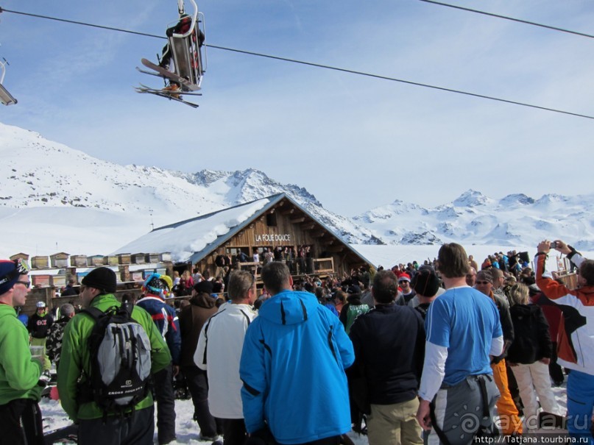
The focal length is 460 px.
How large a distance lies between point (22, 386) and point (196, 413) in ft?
9.78

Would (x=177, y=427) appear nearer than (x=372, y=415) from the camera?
No

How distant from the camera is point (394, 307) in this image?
3760 millimetres

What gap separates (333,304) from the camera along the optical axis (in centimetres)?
810

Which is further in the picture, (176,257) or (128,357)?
(176,257)

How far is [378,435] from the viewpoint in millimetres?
3658

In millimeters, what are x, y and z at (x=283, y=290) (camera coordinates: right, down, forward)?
(-95, 463, 3105)

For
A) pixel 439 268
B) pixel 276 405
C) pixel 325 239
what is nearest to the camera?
pixel 276 405

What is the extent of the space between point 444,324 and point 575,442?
1858mm

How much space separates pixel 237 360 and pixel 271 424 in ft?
4.28

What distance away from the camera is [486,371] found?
131 inches

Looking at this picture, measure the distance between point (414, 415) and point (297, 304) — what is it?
62.9 inches

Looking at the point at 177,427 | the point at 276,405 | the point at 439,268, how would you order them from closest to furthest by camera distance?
1. the point at 276,405
2. the point at 439,268
3. the point at 177,427

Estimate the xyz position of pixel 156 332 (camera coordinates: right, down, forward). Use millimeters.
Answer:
(-1140, 890, 3727)

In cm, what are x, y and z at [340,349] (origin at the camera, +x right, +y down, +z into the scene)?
(29, 86, 309)

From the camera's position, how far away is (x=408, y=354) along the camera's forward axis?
145 inches

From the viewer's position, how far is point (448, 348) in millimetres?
3250

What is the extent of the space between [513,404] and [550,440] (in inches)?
18.3

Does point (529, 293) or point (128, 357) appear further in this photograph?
point (529, 293)

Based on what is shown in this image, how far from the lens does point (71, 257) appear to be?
47.8 feet

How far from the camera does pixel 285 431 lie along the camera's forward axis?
2.78m

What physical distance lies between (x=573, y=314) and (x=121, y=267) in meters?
13.9

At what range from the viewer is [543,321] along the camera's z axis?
5301mm
